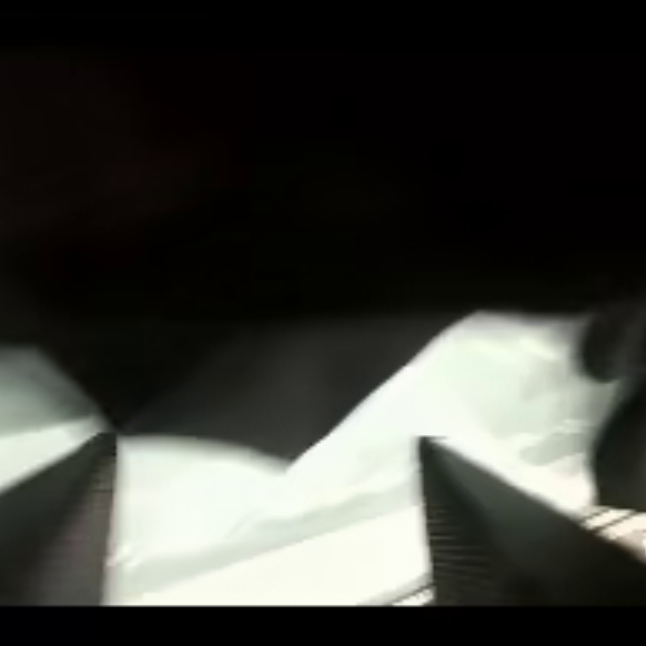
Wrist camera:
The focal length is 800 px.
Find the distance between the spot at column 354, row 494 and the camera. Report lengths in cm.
24.9

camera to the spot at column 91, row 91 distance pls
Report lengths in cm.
13.1

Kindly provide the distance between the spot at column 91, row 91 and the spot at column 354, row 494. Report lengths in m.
0.157

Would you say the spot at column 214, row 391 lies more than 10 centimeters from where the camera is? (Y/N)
Y

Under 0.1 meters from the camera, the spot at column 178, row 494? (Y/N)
N

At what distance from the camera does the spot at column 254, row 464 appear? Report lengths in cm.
21.1

